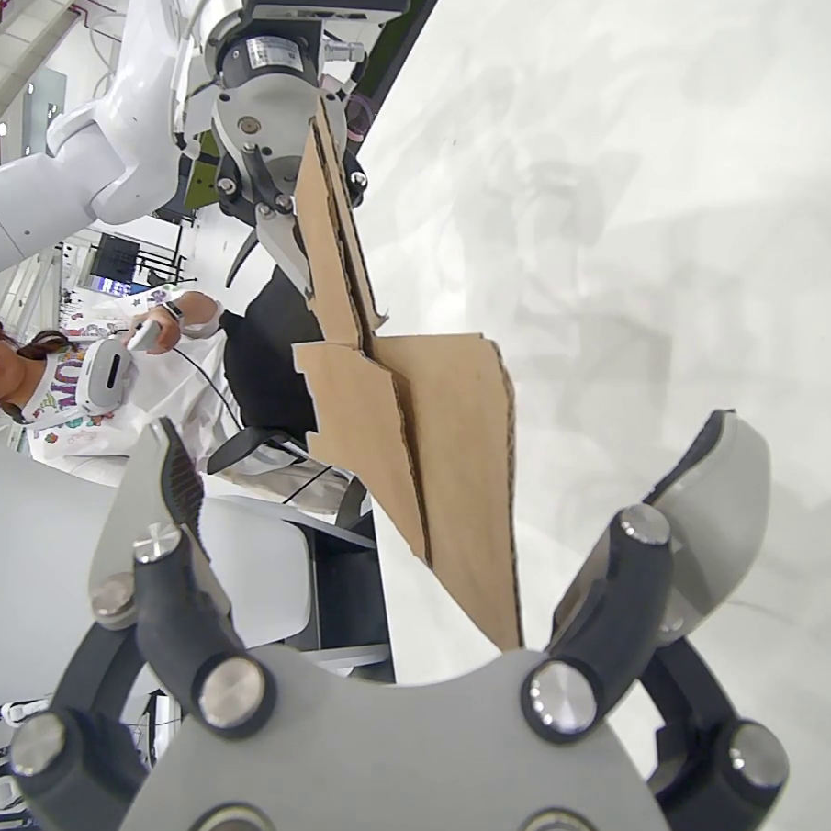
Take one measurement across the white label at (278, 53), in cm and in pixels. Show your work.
Physical span ~ 2.8 cm
Edge pixels: (248, 52), (300, 55)
Apparent span = sqrt((300 - 248)**2 + (55 - 52)**2) = 52 px
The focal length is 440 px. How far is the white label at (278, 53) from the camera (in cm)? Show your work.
Depth = focal length * physical span / apparent span = 440 * 2.8 / 52 = 23.7 cm
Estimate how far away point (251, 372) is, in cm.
76.4
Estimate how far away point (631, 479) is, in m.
0.230
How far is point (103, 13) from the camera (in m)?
4.660
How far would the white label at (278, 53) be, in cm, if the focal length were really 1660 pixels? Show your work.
Depth = focal length * physical span / apparent span = 1660 * 2.8 / 52 = 89.4 cm
